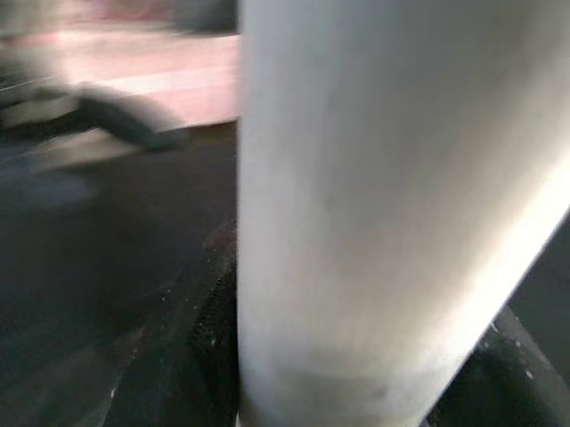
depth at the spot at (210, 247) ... 0.071 meters
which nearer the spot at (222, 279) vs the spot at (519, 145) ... the spot at (519, 145)
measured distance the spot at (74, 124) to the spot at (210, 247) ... 0.156 meters
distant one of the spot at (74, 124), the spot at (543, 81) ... the spot at (74, 124)
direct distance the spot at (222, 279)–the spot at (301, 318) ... 0.017 meters
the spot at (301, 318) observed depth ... 0.052 meters
